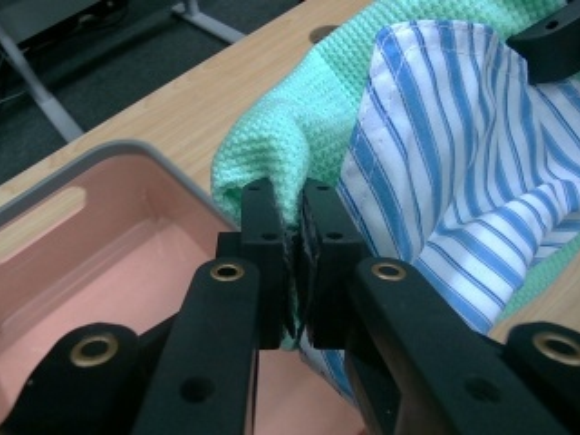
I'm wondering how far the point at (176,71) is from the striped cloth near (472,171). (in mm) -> 1654mm.
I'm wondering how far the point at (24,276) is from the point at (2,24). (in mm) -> 1468mm.
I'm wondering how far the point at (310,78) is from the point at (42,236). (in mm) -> 247mm.
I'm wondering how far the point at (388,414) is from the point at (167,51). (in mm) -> 1868mm.
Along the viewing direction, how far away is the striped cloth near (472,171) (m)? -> 0.14m.
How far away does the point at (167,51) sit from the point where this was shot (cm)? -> 168cm.
